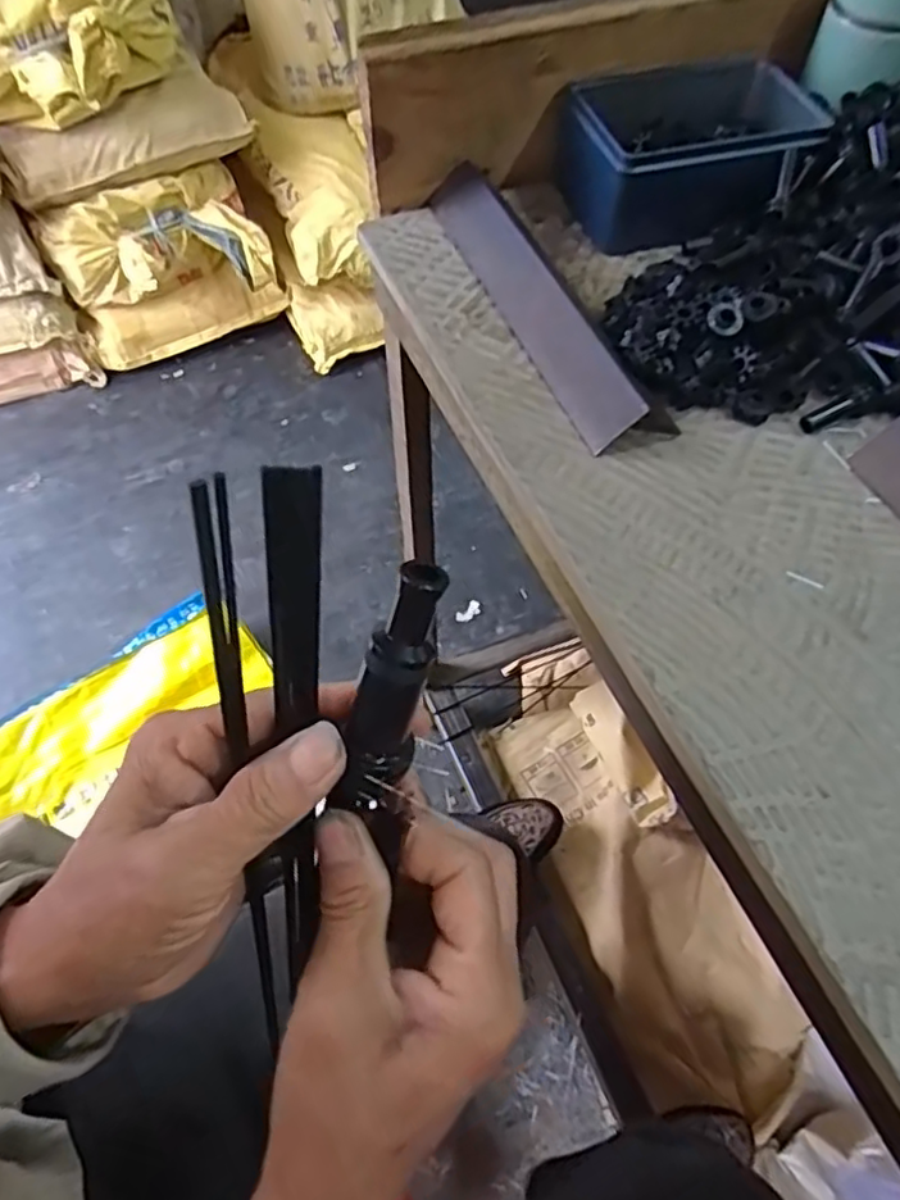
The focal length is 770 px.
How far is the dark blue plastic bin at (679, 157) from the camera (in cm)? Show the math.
Edges: (556, 175), (832, 124)
Actual size: about 17.9 cm
Size in the image = sqrt((832 - 556)^2 + (175 - 124)^2) = 281 px
Distance = focal length * actual size / size in the image = 770 * 17.9 / 281 = 49.0 cm
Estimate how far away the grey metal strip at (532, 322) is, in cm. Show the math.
Edges: (449, 174), (623, 433)
Actual size: about 18.1 cm
Size in the image = sqrt((623 - 449)^2 + (433 - 174)^2) = 312 px
Distance = focal length * actual size / size in the image = 770 * 18.1 / 312 = 44.7 cm
